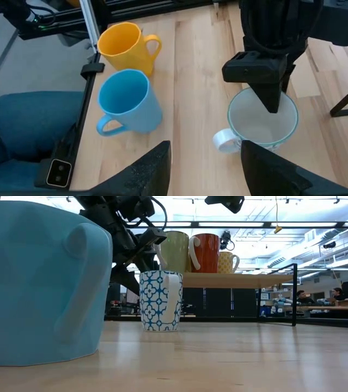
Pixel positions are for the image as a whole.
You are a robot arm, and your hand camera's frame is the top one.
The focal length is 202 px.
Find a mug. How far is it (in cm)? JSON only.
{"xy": [264, 121], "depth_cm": 29.2}
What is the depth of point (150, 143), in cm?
37.9
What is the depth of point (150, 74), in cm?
45.8
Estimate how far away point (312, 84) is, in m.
0.373
